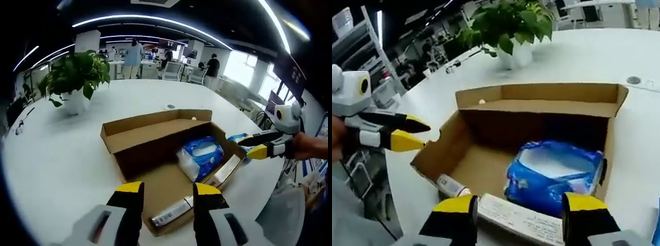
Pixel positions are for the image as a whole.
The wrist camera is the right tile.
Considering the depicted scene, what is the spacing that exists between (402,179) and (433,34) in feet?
20.593

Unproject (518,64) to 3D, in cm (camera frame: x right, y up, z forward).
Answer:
(8.7, 23.3, 64.9)

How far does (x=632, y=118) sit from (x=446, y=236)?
332mm

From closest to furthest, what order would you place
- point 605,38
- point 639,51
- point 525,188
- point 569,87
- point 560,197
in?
1. point 560,197
2. point 525,188
3. point 569,87
4. point 639,51
5. point 605,38

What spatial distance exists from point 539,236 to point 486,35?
0.592 meters

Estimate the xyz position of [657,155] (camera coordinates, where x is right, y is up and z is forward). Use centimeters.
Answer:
(23.9, -5.2, 16.9)

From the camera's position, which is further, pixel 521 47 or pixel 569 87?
pixel 521 47

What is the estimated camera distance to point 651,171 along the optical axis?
6.36 inches

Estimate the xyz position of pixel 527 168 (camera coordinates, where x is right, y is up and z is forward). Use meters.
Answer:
(0.039, -0.057, 0.206)

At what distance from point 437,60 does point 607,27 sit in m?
4.787

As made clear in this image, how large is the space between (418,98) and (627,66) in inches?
42.66

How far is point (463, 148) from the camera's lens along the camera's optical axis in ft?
1.200

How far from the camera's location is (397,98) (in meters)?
1.186

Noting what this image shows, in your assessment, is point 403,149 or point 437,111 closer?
point 403,149

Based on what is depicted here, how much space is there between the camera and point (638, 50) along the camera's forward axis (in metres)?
0.405

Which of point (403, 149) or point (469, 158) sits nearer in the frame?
point (403, 149)

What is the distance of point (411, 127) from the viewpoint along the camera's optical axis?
273mm

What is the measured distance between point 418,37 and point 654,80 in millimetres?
6644

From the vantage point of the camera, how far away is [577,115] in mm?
197

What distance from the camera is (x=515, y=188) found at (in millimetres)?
206

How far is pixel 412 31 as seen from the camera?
200.67 inches

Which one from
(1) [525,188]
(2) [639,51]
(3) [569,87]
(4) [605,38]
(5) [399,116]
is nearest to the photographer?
(1) [525,188]

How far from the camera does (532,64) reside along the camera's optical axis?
62.7 cm
